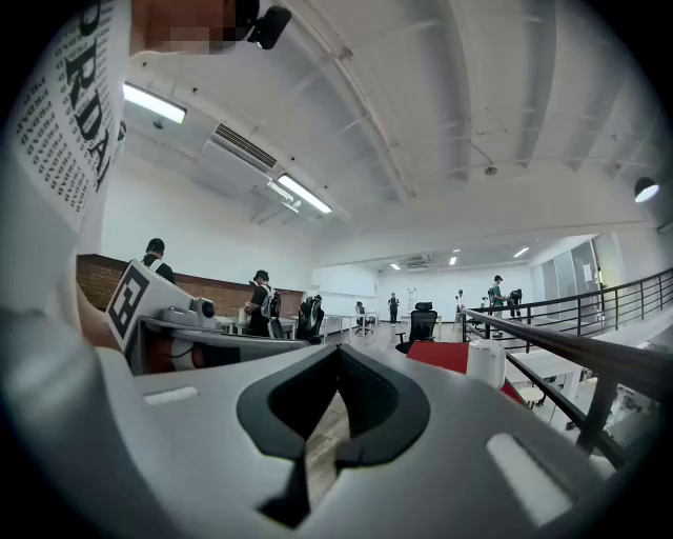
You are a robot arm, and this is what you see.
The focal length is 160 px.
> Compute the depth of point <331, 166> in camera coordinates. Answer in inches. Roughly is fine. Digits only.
94
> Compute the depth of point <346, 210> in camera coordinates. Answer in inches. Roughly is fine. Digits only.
140
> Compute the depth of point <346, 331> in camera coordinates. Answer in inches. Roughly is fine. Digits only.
214
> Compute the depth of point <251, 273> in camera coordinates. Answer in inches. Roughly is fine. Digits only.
117
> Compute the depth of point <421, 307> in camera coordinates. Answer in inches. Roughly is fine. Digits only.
99
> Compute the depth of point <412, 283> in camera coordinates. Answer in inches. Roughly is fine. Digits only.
232
